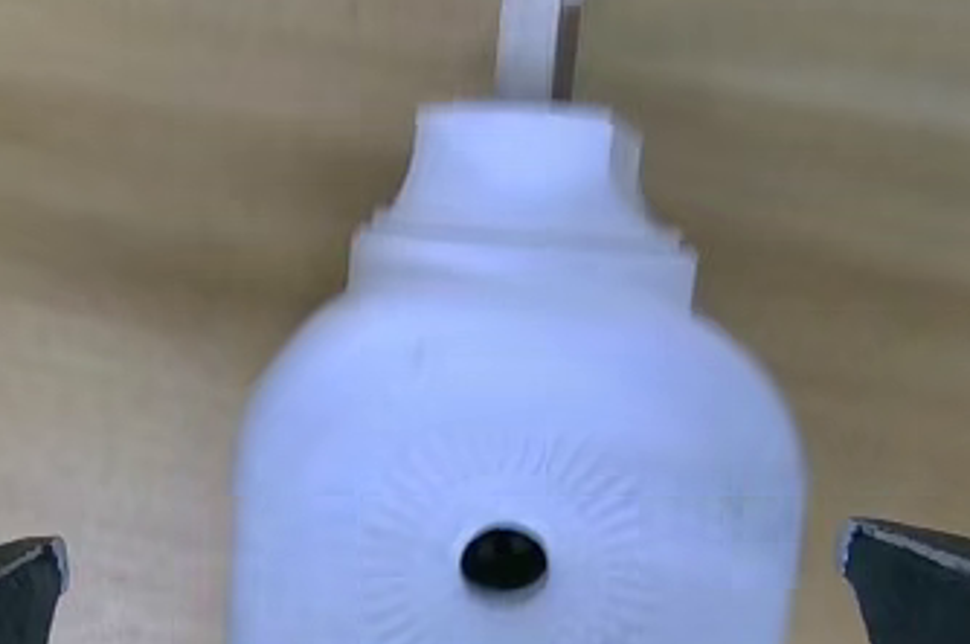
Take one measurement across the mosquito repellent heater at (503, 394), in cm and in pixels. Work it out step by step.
Real size ≈ 4.7 cm
Endpoints: (262, 380), (789, 412)
Apparent size = √((789 - 262)² + (412 - 380)²) = 528 px
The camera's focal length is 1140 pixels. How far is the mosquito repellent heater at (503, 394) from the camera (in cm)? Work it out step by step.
Distance from the camera = focal length · real size / apparent size = 1140 · 4.7 / 528 = 10.1 cm
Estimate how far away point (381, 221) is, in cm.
10.6
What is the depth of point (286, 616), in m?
0.102
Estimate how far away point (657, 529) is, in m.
0.098
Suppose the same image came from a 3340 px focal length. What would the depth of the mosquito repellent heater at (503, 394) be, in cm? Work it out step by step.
Distance from the camera = focal length · real size / apparent size = 3340 · 4.7 / 528 = 29.7 cm
